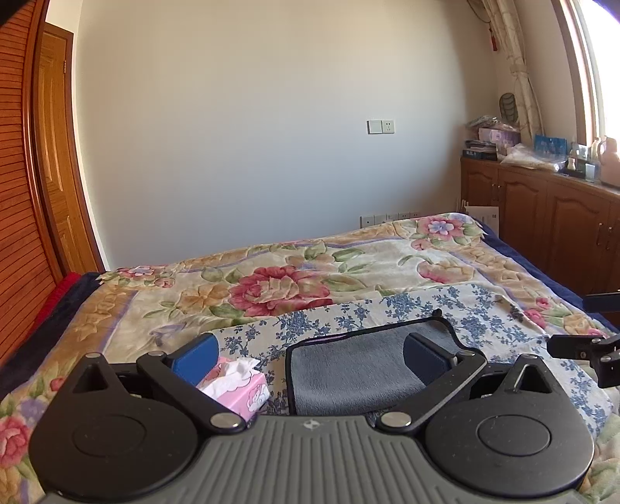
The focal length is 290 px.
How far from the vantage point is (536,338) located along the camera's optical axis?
1.317 feet

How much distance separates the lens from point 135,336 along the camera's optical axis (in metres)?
0.580

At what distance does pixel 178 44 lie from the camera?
1186 millimetres

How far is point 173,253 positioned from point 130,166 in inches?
25.14

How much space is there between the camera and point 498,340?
1.423 ft

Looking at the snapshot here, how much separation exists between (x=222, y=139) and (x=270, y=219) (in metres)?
0.567

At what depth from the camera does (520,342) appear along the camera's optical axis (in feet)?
1.351

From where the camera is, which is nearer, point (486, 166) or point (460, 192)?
point (486, 166)

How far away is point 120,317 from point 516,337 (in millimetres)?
907

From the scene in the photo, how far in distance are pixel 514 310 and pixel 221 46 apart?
1.841m

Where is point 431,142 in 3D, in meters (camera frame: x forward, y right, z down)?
(1.641, 0.775, -0.824)

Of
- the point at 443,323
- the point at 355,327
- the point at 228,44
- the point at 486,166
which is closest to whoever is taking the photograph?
the point at 443,323

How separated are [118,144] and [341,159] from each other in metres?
1.407

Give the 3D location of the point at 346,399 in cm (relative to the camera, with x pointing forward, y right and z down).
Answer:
(35.9, 4.5, 17.7)

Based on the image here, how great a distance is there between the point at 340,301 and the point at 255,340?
0.213 metres

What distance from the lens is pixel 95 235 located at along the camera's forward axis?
152.4 centimetres

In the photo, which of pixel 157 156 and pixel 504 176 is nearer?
pixel 504 176

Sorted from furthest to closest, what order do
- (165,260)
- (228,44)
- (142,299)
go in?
(165,260)
(228,44)
(142,299)

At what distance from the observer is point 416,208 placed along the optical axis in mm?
1808

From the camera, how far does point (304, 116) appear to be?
4.932 feet

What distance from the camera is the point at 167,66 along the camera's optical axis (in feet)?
4.050

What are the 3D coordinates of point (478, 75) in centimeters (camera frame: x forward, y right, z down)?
(145.2, 118.3, -137.4)

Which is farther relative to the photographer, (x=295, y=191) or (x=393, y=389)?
(x=295, y=191)
